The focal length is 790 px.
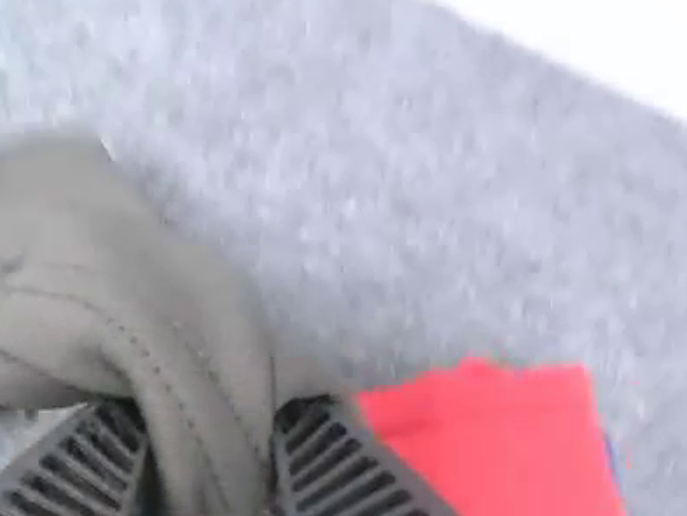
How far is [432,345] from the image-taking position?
38.7 centimetres

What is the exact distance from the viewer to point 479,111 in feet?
1.508

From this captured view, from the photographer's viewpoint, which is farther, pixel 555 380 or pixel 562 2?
pixel 562 2

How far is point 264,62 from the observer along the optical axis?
1.361ft

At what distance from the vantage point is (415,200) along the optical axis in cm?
41.7

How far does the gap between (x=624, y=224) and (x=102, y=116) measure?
29.7 centimetres

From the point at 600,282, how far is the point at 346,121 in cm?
16.4

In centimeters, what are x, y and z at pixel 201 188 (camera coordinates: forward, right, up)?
(37.1, -6.7, 3.3)

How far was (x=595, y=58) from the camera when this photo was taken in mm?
493

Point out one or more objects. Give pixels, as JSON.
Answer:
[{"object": "olive shirt", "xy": [105, 298]}]

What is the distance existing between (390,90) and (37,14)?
0.621ft

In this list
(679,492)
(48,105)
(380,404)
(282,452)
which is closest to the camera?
(282,452)

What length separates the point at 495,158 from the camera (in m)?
0.450

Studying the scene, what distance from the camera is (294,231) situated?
381 mm

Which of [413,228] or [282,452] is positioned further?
[413,228]

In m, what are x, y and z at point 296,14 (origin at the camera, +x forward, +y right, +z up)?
(0.436, -0.026, 0.135)

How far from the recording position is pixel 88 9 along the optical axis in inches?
15.16

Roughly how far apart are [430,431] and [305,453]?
207mm
